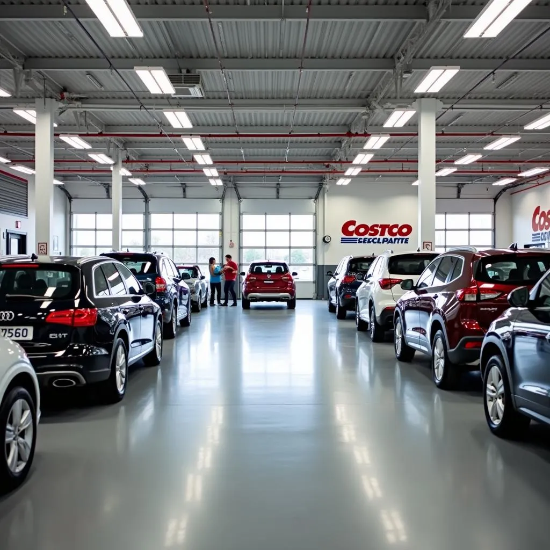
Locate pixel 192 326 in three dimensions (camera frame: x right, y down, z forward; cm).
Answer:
(-197, 122, 1264)

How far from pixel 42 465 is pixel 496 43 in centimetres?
1083

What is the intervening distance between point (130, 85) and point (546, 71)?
9.52 metres

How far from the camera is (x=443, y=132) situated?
1686 cm

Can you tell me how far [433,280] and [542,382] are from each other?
320 cm

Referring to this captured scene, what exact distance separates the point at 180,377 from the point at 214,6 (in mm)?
6289

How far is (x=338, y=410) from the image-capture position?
199 inches

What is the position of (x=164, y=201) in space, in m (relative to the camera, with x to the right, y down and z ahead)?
(-5.29, -3.52, 25.38)

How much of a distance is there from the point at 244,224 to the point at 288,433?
69.6ft

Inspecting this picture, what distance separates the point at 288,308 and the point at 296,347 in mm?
8946

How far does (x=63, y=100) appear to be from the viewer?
13.1 metres

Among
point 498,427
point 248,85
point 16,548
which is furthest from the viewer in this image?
point 248,85

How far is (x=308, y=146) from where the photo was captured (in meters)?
19.6

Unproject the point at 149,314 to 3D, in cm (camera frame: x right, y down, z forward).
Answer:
(-159, 50, 672)

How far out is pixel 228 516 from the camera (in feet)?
9.23

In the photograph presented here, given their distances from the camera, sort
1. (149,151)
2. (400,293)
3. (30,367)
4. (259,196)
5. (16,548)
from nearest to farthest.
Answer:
1. (16,548)
2. (30,367)
3. (400,293)
4. (149,151)
5. (259,196)

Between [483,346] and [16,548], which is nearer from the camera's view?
[16,548]

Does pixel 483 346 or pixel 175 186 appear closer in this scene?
pixel 483 346

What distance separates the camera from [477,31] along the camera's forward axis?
7945 mm

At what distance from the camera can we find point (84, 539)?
2.58 m

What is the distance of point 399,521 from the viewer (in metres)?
2.78

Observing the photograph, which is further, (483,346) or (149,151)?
(149,151)

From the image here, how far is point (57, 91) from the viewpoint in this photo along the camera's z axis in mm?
13320
